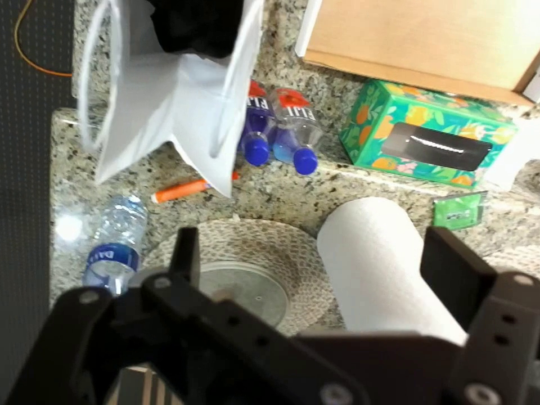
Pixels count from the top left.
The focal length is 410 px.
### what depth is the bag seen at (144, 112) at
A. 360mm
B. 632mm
A.

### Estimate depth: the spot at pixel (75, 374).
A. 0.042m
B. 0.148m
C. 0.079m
C.

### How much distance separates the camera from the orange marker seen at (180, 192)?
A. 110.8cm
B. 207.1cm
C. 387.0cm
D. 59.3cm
D.

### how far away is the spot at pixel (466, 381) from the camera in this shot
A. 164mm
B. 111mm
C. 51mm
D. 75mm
D.

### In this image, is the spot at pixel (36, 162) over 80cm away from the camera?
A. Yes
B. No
A.

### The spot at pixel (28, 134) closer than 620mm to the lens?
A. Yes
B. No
B.

